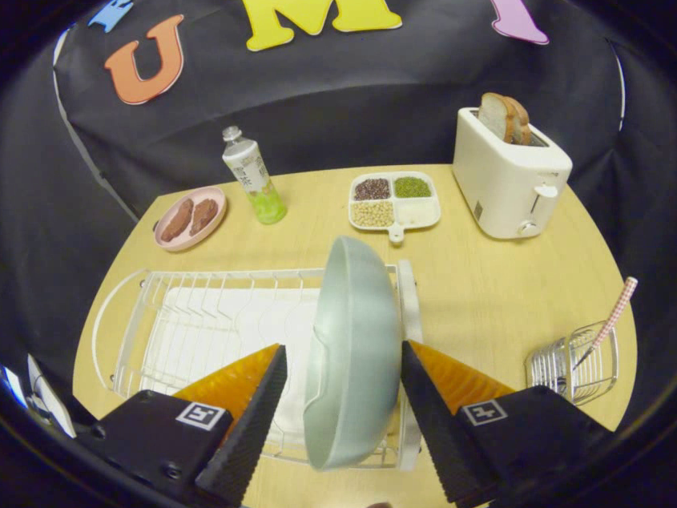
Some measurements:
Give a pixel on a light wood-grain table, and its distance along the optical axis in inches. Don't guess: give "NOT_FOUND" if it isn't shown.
(488,288), 12.9 inches
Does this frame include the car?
No.
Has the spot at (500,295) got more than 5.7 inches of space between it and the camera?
Yes.
